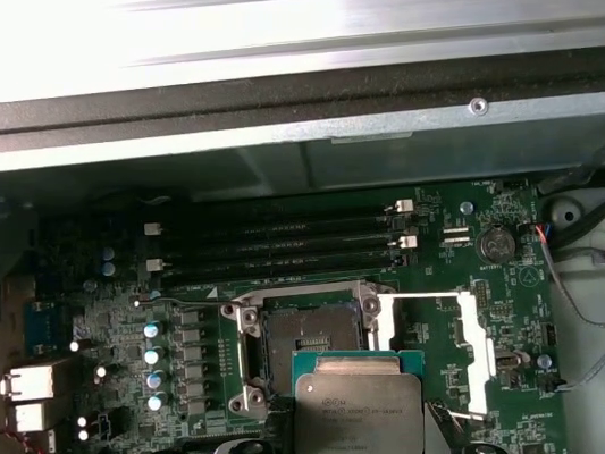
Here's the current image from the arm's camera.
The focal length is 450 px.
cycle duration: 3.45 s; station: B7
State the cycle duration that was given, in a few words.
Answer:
3.45 s
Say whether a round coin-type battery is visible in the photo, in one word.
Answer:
Yes
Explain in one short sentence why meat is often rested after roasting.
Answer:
Resting helps the meat keep its juices when it is cut.
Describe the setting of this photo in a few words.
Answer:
Inside an open computer case
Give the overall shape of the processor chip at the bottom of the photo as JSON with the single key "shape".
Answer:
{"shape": "square"}
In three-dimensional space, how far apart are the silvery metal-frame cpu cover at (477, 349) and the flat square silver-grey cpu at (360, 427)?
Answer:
3.6in
